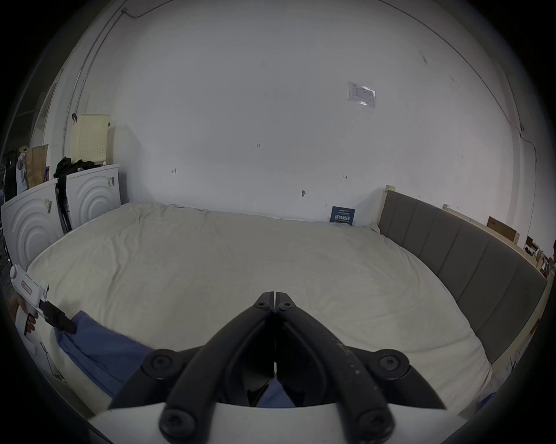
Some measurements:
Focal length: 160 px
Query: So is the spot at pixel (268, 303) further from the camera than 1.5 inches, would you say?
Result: Yes.
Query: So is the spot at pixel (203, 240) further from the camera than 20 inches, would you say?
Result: Yes.
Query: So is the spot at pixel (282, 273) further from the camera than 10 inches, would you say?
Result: Yes.
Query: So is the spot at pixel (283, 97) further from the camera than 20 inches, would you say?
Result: Yes.
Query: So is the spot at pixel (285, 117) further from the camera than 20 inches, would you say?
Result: Yes.
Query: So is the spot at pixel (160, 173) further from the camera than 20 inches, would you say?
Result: Yes.
